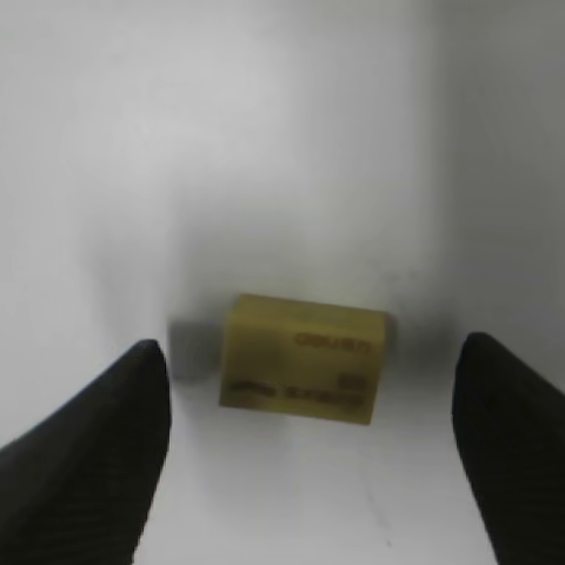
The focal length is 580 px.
For my lab report, what is the width of the yellow eraser block in centimetres?
Answer:
~3.0 cm
What depth does the camera see the yellow eraser block at in centimetres?
Answer:
~10.9 cm
